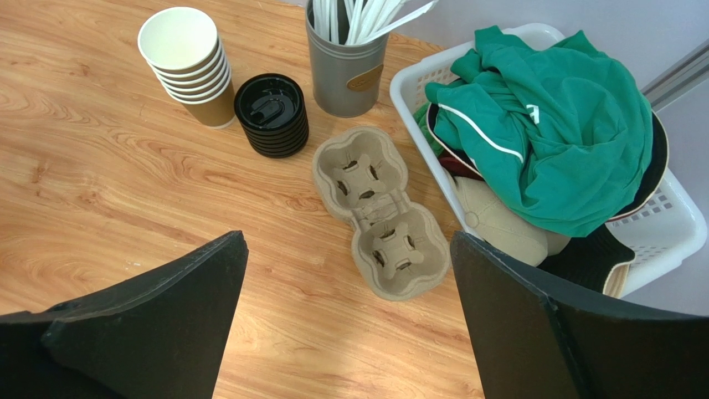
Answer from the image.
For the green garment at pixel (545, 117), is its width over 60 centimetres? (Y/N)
N
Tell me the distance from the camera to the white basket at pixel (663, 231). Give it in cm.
around 43.7 centimetres
